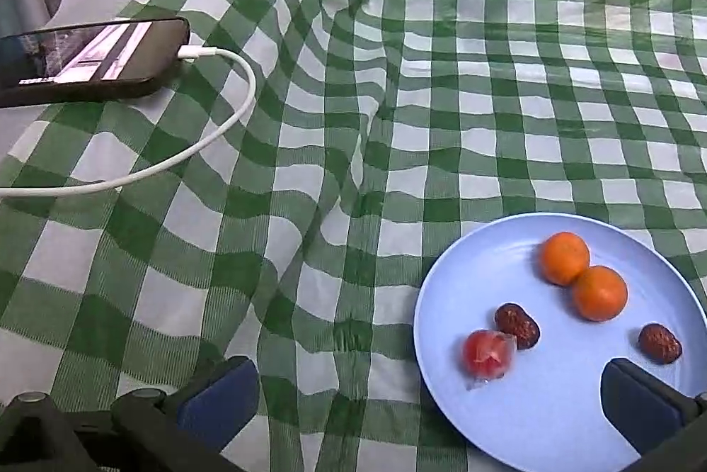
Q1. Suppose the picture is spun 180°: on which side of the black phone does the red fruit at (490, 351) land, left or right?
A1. left

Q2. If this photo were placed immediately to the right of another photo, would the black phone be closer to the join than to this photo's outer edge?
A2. yes

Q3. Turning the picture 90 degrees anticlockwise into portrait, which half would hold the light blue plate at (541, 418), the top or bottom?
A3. top

